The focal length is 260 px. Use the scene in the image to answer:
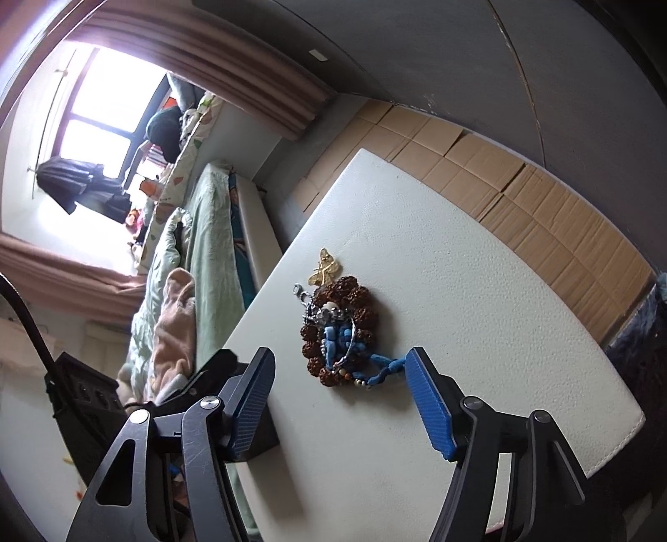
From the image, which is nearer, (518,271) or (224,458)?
(224,458)

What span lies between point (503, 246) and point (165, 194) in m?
1.901

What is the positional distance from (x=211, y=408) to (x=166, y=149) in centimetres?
204.1

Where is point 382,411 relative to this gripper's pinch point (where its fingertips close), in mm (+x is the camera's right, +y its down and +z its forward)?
(34, 60, 52)

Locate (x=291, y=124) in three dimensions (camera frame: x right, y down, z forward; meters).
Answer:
(-0.278, -0.986, 1.312)

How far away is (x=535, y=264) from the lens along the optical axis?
1.487 feet

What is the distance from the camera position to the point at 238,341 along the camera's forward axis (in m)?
0.380

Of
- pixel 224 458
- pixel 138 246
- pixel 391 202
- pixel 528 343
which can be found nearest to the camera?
pixel 224 458

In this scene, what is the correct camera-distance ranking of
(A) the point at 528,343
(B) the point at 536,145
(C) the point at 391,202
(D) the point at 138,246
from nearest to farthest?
(A) the point at 528,343 < (C) the point at 391,202 < (B) the point at 536,145 < (D) the point at 138,246

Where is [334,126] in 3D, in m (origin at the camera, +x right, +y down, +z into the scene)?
(-0.017, -0.903, 1.241)

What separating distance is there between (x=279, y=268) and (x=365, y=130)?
3.284 ft

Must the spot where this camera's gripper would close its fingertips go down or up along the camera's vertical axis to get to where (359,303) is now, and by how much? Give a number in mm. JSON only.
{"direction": "up", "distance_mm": 24}

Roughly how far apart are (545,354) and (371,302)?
0.143 m

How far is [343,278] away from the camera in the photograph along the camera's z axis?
220mm

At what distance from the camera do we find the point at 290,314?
11.64 inches

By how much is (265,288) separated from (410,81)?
80.7 cm

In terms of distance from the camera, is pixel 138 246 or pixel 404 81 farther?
pixel 138 246

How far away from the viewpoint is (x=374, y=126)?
0.987 m

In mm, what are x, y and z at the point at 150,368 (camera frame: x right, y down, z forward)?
(-547, 236, 579)

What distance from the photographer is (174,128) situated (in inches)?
53.40

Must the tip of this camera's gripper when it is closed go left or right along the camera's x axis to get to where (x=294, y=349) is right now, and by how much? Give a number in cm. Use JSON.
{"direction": "left", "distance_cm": 4.9}

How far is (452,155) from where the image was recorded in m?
0.675

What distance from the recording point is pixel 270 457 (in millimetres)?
259

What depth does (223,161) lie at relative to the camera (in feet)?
4.702

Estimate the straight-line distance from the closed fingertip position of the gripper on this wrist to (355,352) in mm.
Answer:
62

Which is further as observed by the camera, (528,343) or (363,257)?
(363,257)

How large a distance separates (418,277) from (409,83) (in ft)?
2.759
